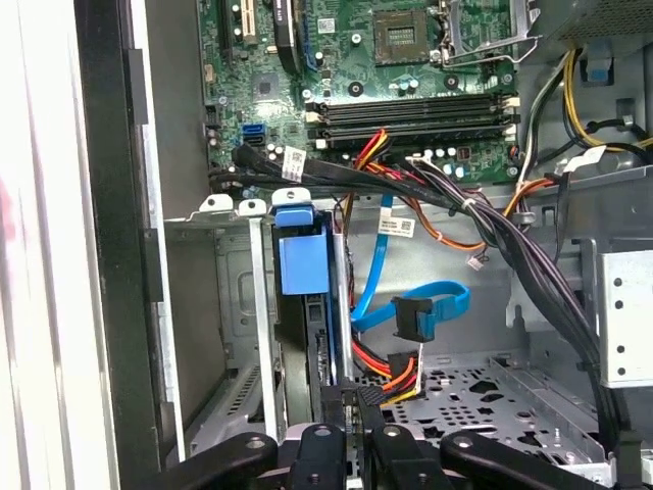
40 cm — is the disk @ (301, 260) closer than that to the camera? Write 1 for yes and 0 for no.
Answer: 1
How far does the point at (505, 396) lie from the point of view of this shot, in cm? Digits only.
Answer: 27.2
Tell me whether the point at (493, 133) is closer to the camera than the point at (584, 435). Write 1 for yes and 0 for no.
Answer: 0
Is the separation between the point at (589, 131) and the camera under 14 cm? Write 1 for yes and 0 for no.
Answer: 0
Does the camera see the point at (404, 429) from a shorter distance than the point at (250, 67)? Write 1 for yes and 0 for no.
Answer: 1
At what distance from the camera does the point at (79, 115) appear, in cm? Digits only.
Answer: 34.1
